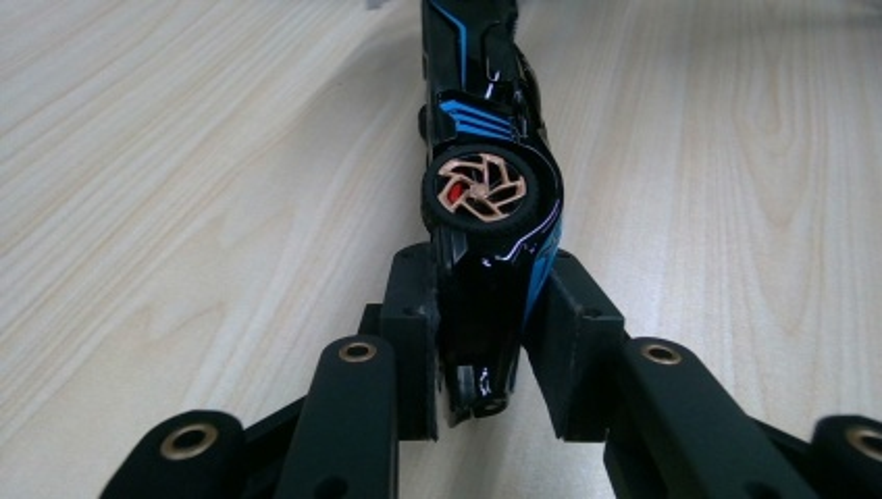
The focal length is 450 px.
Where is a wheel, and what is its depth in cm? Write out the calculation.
Location: (479, 181)
Edges: (423, 190), (537, 190)
Size in the image = 537 − 423 = 114 px
True size ≈ 2.1 cm
Depth = focal length × true size ÷ size in the image = 450 × 2.1 ÷ 114 = 8.3 cm
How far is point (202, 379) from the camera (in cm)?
12.9
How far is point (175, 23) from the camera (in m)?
0.24
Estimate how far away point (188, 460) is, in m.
0.05
